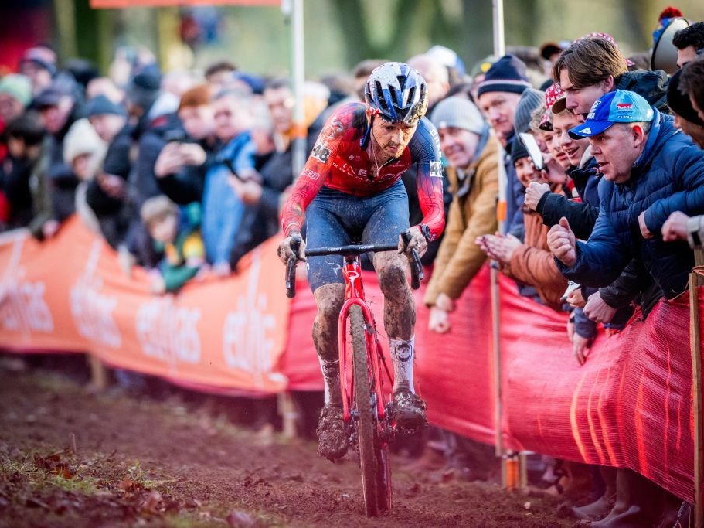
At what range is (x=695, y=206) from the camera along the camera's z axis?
1088cm

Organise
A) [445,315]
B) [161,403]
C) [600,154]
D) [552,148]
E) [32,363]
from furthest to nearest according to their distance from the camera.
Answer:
[32,363]
[161,403]
[445,315]
[552,148]
[600,154]

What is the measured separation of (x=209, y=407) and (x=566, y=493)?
11.2 m

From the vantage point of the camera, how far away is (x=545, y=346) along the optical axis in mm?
15151

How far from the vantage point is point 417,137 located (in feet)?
45.3

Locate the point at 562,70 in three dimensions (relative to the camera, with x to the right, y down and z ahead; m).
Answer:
(1.32, -1.21, 13.11)

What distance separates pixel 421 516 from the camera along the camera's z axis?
13389 mm

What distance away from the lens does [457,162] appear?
17.0m

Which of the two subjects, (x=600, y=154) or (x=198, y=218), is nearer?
(x=600, y=154)

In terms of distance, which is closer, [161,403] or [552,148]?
[552,148]

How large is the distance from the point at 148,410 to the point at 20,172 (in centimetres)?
832

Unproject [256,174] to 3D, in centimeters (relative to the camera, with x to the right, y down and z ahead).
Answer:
(-101, -95, 2227)

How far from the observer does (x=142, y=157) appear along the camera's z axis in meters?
26.3

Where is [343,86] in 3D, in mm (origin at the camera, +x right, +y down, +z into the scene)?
(-87, -1830, 21532)

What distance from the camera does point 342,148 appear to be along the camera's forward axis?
13.8 meters

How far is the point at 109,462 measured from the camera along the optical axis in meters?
15.4

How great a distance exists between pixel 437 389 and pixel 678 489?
647 cm

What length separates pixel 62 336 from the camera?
1209 inches

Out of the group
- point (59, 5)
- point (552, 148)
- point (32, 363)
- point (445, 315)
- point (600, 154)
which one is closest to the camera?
point (600, 154)

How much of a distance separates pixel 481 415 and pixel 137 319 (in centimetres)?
1087

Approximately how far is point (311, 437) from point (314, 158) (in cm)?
851

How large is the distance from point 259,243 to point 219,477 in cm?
735

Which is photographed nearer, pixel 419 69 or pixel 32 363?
pixel 419 69
